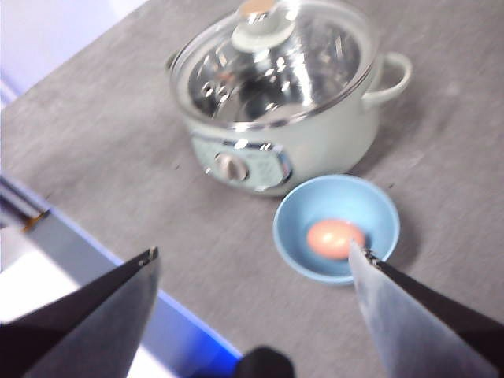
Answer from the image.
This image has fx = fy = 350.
Q1. From the camera's view, is it untrue that the egg near 329,236 is not to the left of the knob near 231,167?
A1. No.

Q2. To switch this shot from landscape to portrait, suppose you rotate it a quarter turn to the left, counterclockwise. Would the knob then sit below or above the egg near 329,236?
A2. Below.

Q3. Suppose the image is a map with north at the bottom. Is the knob north of the egg near 329,236?
A3. No.

Q4. If you spun the picture half a turn, which of the knob or the egg near 329,236 would sit lower in the frame?
A4. The knob.

